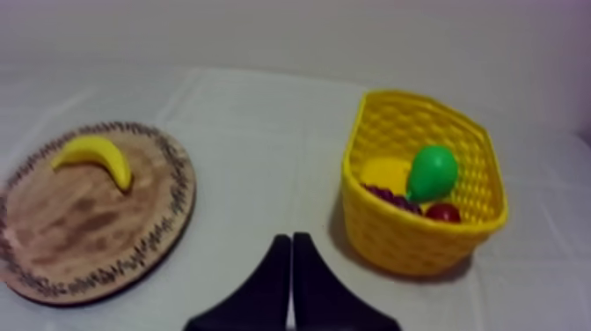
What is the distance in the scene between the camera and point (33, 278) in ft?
0.875

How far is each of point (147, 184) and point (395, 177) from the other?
0.325m

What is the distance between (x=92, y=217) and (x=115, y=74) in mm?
370

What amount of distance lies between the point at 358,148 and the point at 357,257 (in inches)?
5.13

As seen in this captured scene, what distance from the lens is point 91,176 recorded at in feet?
1.283

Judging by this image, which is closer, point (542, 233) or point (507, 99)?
point (542, 233)

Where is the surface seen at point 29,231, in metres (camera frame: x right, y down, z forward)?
(-0.336, 0.079, 0.311)

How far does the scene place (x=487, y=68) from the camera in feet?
1.978

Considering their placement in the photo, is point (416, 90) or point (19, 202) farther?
point (416, 90)

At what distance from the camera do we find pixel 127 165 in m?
0.385

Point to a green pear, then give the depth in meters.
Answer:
(434, 172), 0.400 meters

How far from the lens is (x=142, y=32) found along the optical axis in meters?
0.600

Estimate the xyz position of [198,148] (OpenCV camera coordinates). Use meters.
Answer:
(-0.148, -0.026, 0.458)

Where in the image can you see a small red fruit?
[442,213]

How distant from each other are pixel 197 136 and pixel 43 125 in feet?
0.963

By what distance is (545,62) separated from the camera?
573 millimetres

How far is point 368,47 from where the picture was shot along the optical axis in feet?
1.987

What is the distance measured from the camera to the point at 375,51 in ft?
1.999
